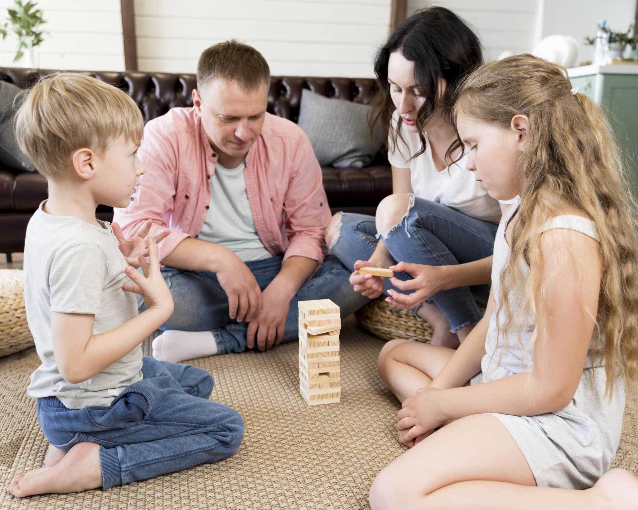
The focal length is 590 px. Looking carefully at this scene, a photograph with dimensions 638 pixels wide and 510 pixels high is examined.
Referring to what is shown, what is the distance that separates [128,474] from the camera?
1030mm

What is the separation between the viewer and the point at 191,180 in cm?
163

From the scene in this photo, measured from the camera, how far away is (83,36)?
376 cm

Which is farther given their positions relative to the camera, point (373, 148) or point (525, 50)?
point (525, 50)

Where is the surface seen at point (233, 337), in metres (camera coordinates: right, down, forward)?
(-0.24, 0.23, 1.65)

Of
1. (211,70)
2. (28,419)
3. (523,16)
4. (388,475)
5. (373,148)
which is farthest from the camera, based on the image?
(523,16)

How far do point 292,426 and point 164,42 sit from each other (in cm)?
334

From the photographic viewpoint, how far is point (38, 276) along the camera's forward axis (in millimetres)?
943

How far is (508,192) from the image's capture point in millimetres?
979

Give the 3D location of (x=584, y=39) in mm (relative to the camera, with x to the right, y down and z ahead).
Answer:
(1726, -1399, 3832)

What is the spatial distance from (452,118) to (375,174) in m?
1.35

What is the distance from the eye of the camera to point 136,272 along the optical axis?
953 millimetres

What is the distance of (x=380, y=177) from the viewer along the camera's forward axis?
2615 mm

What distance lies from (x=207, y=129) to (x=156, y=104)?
1.41 metres

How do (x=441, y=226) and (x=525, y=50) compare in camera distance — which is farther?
(x=525, y=50)

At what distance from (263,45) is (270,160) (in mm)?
2617

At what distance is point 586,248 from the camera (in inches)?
34.4

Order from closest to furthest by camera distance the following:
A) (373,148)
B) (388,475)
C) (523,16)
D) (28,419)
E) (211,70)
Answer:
(388,475) → (28,419) → (211,70) → (373,148) → (523,16)

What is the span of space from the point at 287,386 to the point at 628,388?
757mm

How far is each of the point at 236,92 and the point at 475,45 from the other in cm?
59

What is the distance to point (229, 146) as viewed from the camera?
1558mm

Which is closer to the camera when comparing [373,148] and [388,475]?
[388,475]

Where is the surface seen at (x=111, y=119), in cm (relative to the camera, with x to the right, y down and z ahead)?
(-33, -22, 95)
